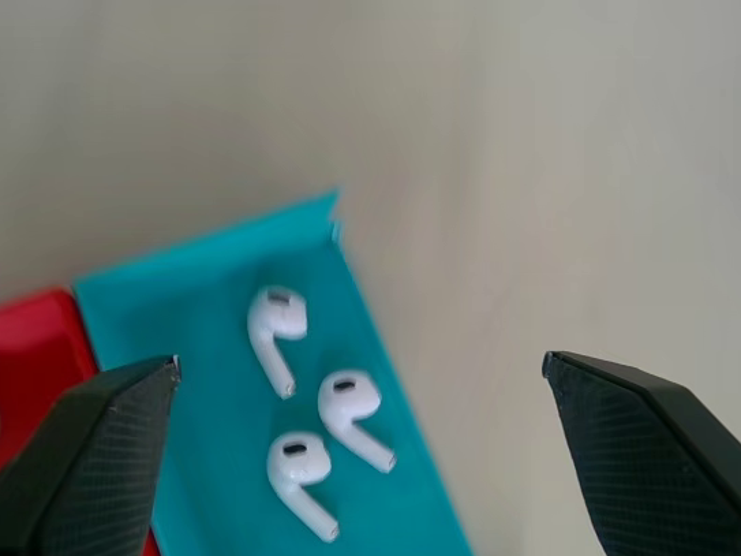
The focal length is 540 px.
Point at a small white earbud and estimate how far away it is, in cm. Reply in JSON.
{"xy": [298, 461], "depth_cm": 18.3}
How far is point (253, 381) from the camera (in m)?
0.196
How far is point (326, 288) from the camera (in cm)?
20.2
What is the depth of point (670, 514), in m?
0.066
